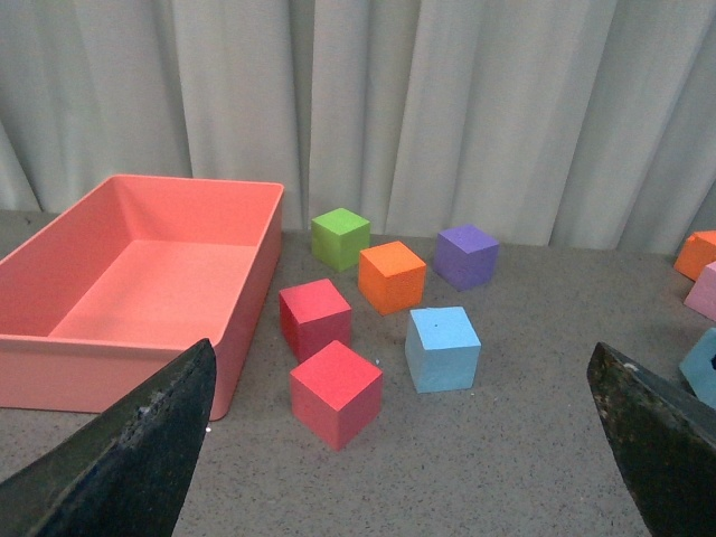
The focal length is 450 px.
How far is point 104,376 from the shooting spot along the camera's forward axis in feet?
1.211

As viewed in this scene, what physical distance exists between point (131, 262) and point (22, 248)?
0.169 metres

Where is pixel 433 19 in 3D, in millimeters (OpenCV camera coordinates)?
(92, -308, 535)

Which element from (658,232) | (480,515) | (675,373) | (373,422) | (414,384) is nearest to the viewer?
(480,515)

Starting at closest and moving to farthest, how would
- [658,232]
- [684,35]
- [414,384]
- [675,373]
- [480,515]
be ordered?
[480,515] < [414,384] < [675,373] < [684,35] < [658,232]

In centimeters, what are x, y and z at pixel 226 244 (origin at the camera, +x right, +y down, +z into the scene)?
(-19.5, -4.6, 66.6)

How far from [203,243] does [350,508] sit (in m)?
0.453

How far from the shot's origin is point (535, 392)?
459 millimetres

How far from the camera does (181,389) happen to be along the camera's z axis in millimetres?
81

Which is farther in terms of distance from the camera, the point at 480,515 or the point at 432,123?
the point at 432,123

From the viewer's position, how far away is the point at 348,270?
24.87 inches

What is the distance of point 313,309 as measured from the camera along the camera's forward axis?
461 mm

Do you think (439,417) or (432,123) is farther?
(432,123)

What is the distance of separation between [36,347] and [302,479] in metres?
0.236

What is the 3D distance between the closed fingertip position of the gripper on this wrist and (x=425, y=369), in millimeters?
343

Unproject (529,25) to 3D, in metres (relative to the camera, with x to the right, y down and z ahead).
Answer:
(0.214, -0.310, 0.548)

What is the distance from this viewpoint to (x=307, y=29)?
58.0 cm

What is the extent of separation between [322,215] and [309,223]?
7.4 cm

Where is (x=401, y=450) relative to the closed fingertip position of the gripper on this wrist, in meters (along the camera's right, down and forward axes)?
(0.028, 0.136, 0.291)

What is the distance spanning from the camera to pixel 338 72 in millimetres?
578

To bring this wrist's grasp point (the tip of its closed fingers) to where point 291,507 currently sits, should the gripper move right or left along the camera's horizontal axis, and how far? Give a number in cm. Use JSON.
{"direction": "left", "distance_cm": 6.2}

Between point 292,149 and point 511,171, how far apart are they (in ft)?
1.059

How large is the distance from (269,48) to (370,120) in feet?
0.538

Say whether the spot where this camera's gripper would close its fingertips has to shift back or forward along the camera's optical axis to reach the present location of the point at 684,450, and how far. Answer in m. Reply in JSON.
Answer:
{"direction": "back", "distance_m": 0.029}

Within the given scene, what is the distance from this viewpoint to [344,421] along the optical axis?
0.372 m

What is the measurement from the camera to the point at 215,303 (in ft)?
1.808
